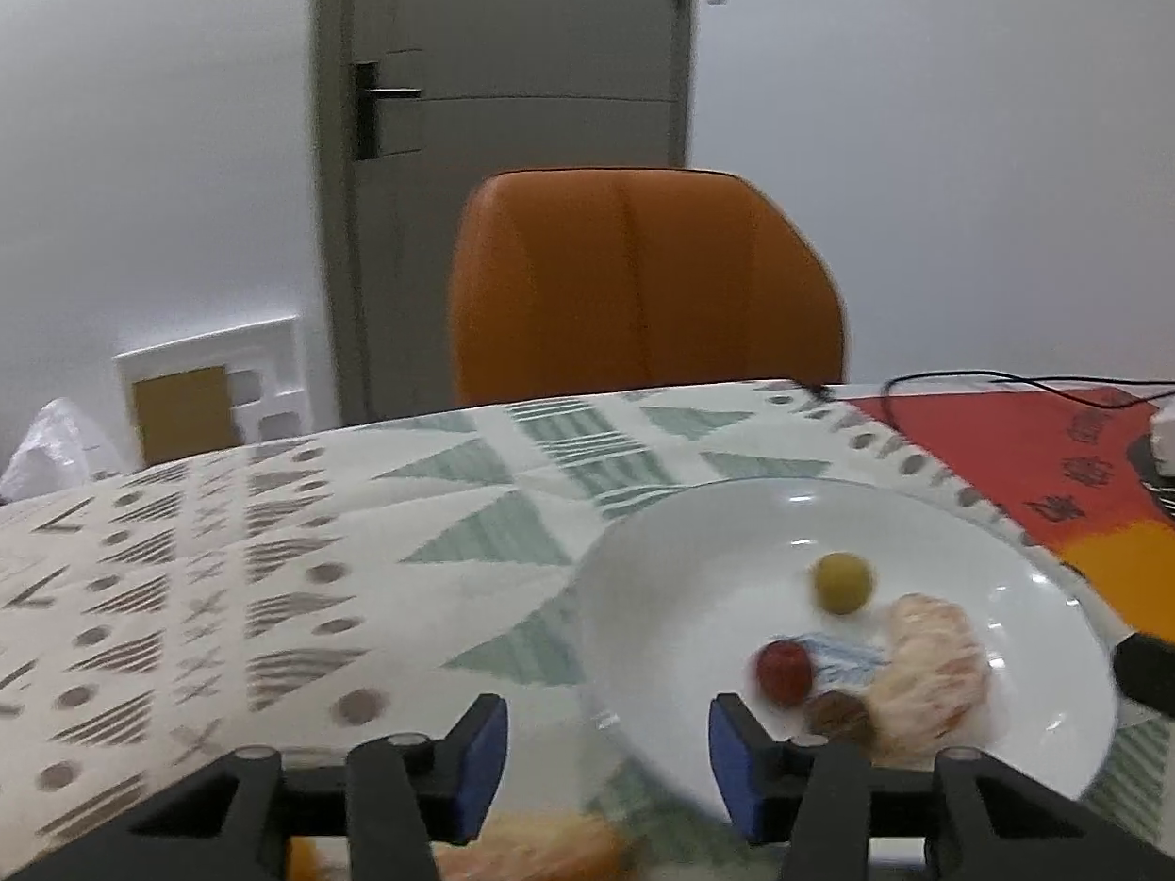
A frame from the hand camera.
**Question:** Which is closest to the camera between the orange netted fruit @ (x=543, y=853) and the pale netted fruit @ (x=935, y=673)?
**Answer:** The orange netted fruit is in front.

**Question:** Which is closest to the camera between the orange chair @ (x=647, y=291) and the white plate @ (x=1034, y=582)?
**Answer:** The white plate is in front.

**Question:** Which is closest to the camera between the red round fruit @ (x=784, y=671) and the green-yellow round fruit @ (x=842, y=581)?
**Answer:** The red round fruit is in front.

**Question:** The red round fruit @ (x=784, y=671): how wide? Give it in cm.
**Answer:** I'd estimate 2.3 cm.

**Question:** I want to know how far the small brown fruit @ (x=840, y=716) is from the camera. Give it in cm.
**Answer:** Looks like 21.5 cm.

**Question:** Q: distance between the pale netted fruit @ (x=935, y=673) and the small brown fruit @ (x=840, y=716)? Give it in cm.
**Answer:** Looks like 5.0 cm.

